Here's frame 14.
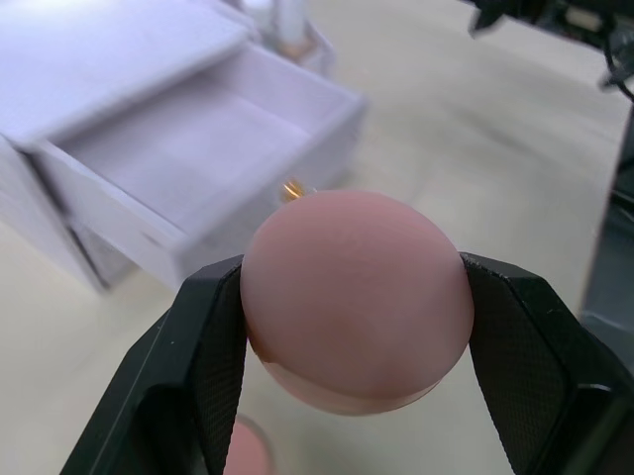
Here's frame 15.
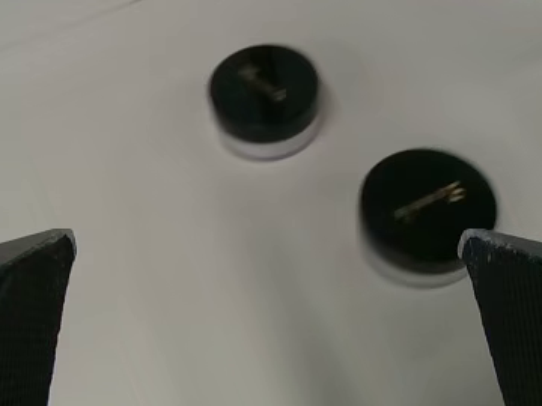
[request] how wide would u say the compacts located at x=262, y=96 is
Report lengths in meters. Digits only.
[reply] 0.050
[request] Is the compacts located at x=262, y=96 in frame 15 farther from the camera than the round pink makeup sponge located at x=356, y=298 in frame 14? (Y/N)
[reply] Y.
